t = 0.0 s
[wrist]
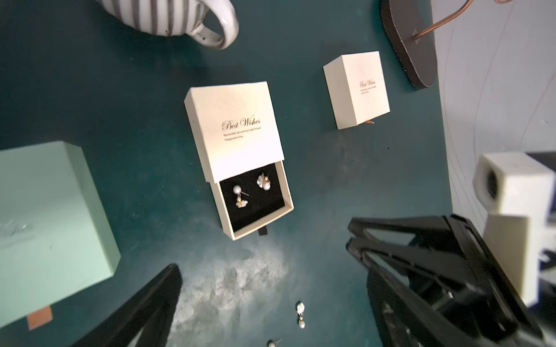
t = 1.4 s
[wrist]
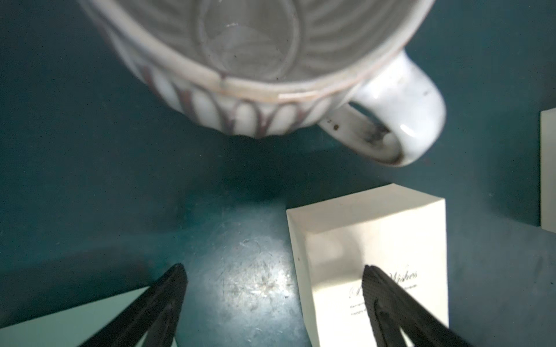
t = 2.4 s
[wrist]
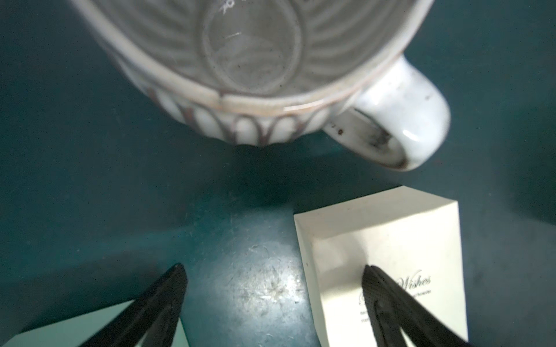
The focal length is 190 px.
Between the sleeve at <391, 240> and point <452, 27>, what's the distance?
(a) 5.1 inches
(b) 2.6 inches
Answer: a
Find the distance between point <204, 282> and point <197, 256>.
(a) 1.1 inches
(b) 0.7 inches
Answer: b
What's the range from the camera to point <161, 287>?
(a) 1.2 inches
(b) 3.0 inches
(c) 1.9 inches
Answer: b
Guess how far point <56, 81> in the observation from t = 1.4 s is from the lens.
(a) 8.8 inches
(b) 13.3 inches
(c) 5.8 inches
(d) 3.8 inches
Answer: d
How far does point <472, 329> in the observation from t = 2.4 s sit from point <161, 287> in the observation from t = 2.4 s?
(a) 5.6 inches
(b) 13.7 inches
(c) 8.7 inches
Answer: c
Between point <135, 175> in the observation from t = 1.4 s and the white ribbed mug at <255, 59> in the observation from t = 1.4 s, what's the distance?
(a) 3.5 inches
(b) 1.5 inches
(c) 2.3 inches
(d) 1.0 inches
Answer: a
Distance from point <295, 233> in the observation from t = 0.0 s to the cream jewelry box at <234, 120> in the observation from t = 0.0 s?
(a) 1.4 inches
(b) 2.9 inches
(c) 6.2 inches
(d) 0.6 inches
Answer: c
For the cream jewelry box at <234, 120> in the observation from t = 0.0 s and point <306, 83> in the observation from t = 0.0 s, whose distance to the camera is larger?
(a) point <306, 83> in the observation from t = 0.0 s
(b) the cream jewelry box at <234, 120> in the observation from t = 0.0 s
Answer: a
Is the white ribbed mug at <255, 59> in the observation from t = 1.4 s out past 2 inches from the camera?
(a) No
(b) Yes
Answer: b
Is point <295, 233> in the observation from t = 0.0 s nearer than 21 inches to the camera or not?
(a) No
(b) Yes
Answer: b
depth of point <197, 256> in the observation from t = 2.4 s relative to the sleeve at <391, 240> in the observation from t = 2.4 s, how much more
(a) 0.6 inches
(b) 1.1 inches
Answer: b
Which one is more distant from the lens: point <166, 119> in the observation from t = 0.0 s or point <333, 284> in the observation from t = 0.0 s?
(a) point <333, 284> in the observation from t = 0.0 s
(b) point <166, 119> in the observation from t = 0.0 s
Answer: a
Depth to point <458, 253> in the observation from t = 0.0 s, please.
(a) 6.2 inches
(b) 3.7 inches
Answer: a
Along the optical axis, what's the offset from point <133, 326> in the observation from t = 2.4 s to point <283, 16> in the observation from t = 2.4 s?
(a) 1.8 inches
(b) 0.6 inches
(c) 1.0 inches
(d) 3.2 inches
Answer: a
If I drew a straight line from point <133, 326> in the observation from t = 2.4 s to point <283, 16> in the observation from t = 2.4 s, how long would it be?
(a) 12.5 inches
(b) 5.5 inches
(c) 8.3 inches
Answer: b
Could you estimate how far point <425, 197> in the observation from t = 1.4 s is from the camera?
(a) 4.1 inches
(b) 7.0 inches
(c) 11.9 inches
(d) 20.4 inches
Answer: a
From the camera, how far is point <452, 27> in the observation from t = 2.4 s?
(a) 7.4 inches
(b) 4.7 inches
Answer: b
